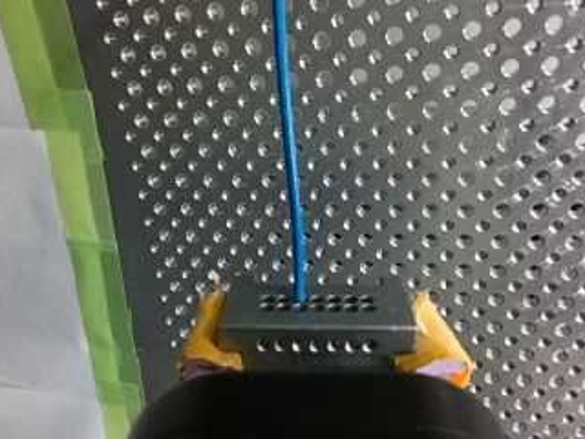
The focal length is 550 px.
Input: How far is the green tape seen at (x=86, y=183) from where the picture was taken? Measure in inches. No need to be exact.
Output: Approximately 15 in.
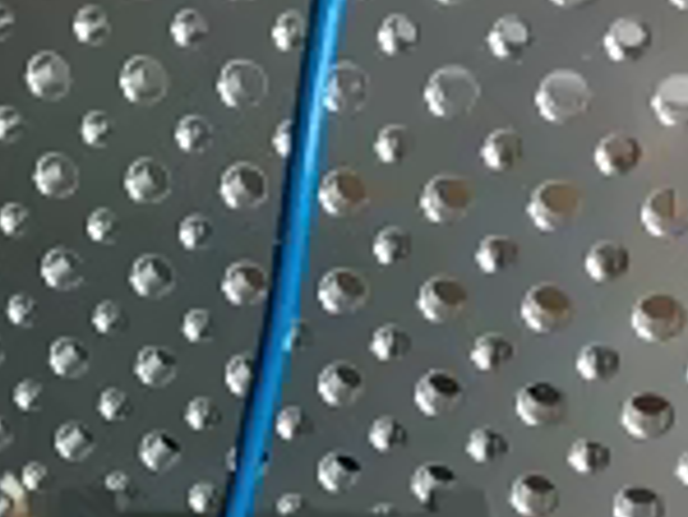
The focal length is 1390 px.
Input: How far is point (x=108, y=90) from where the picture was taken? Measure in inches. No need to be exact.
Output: Approximately 11 in.
